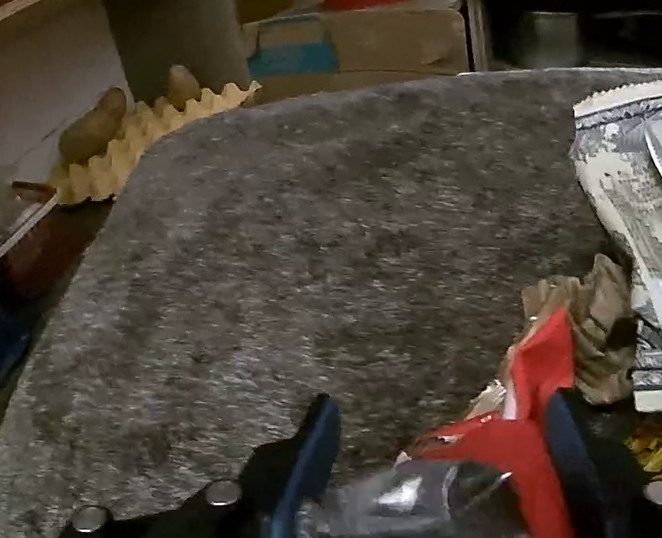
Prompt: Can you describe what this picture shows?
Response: A gripper with dark fingers reaches over a grey fuzzy surface with red, brown and black-and-white packaging on the right, while a yellowish egg-carton-like tray and a cardboard box sit in the background.

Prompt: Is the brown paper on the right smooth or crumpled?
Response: Crumpled

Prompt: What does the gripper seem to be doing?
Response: It seems to be picking up or sorting discarded wrappers on a grey fuzzy surface.

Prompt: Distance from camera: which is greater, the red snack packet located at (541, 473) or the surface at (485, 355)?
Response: surface at (485, 355)

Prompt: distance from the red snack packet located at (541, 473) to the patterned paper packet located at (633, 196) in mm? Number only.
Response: 87

